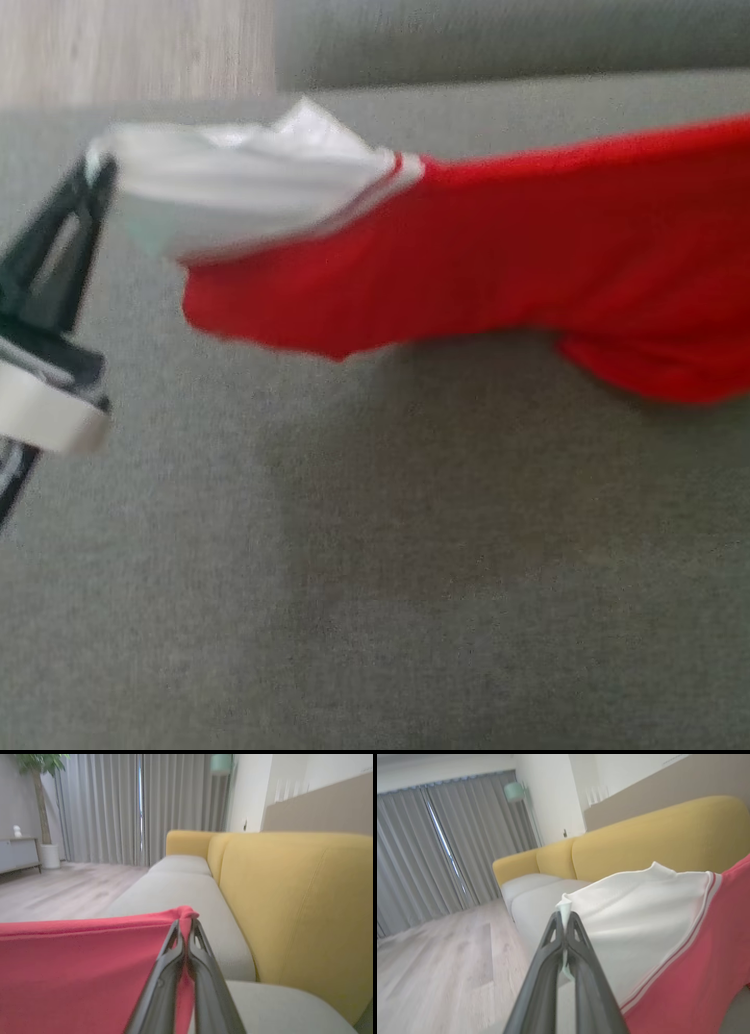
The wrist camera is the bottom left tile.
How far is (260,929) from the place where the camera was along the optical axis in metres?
0.580

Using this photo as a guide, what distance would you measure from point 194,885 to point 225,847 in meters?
0.538

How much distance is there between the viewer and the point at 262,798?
160.9 centimetres

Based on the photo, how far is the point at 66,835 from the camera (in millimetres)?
3550

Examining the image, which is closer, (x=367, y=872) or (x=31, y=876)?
(x=367, y=872)

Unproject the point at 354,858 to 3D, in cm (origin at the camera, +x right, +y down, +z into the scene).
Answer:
(34.3, -7.4, 39.2)

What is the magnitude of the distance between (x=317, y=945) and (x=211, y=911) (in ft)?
1.311

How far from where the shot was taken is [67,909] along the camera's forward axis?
1558 millimetres

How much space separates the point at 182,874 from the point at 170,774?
2579mm

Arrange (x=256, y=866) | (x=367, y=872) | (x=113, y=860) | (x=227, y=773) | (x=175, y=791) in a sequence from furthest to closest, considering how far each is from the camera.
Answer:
(x=113, y=860) → (x=175, y=791) → (x=227, y=773) → (x=256, y=866) → (x=367, y=872)

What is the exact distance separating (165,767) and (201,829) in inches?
43.79

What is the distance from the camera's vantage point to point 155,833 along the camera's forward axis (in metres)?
3.495

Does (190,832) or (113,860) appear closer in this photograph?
(190,832)

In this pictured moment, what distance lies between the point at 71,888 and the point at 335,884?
7.707ft

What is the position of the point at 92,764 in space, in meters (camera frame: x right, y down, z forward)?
(-1.546, -2.133, 3.231)

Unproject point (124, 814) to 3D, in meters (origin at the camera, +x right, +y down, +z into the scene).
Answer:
(-1.076, -1.382, 3.427)

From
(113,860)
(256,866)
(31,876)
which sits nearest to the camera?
(256,866)

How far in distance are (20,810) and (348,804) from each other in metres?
3.591

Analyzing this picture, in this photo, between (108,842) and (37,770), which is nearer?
(37,770)

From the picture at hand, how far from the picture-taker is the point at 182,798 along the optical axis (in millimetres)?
3314

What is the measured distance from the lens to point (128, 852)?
3.607 metres

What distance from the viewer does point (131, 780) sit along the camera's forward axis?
10.743ft

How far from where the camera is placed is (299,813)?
1048 mm
